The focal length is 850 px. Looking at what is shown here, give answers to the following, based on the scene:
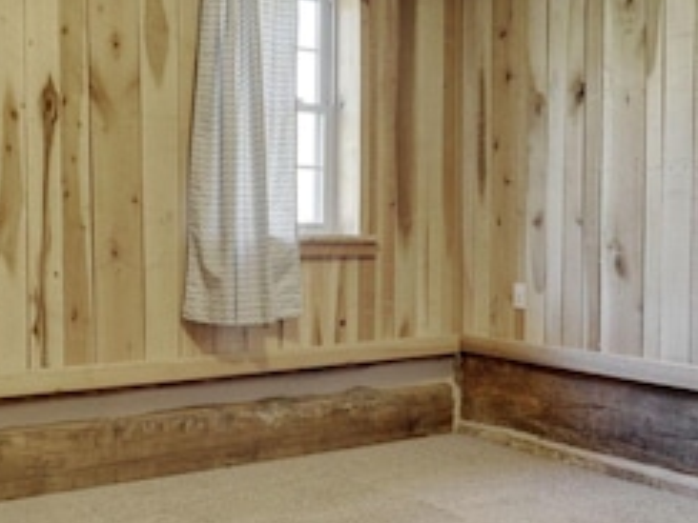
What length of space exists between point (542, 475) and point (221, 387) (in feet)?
4.36

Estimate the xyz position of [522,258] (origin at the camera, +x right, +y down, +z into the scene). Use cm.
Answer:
(76, -2, 397)

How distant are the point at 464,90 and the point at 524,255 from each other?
87cm

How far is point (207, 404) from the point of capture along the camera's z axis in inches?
137

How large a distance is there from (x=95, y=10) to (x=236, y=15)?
56 cm

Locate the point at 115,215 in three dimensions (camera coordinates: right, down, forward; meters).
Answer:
(-0.91, -0.18, 3.19)

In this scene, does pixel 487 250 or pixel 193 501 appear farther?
pixel 487 250

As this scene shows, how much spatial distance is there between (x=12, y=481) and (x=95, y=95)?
145 centimetres

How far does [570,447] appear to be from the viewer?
3749mm

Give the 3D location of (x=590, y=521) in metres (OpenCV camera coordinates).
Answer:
(0.78, 0.86, 2.94)

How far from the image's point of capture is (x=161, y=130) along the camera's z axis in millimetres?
3284

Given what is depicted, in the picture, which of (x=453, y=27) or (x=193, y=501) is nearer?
(x=193, y=501)

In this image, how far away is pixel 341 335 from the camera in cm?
387

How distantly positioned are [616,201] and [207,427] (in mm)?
1895

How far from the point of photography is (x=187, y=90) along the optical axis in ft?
10.9

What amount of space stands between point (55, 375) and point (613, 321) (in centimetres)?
223

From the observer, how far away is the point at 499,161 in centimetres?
406

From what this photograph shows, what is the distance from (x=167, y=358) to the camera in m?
3.33

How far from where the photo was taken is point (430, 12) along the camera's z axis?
4105 millimetres

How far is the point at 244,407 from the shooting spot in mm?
3538

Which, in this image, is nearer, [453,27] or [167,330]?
[167,330]
